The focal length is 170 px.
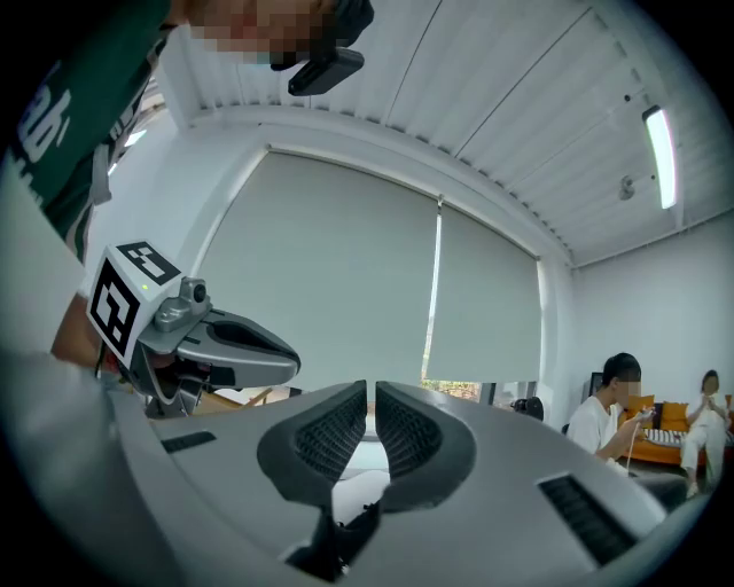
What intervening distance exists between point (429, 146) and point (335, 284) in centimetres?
179.1

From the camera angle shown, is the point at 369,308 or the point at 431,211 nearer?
the point at 369,308

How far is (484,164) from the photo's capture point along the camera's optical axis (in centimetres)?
150.3

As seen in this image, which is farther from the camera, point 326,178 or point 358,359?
point 326,178

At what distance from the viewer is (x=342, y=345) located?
4.044ft

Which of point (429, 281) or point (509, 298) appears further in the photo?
point (509, 298)

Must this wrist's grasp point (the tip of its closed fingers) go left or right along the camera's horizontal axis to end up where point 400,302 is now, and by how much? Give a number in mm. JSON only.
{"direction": "right", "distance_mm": 288}

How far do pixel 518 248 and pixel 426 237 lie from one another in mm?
1703

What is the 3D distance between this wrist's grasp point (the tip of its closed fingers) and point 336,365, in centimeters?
120.8

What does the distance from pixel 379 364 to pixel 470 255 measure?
1481mm

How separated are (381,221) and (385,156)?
0.751 metres

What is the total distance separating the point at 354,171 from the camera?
158.4cm

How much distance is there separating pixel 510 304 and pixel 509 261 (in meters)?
0.583

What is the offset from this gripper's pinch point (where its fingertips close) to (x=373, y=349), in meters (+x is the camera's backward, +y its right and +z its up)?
(-1.169, 0.057, -0.378)

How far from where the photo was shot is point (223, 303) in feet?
3.609

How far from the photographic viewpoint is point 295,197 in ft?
4.538

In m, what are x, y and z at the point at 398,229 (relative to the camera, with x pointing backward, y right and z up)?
(-1.542, 0.297, 0.583)

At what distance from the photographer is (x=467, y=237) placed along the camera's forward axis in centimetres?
174.3

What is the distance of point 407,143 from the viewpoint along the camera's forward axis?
1413mm

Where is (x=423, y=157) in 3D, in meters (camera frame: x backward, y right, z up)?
(-1.479, 0.592, 1.398)

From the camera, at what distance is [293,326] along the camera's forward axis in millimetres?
1190

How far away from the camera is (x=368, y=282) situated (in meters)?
1.374

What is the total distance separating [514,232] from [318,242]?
2.493 m

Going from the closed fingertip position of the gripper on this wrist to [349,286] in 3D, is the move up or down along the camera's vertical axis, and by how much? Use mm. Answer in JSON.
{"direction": "up", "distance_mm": 102}

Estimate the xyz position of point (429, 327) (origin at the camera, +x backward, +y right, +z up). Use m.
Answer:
(-1.417, 0.538, -0.300)
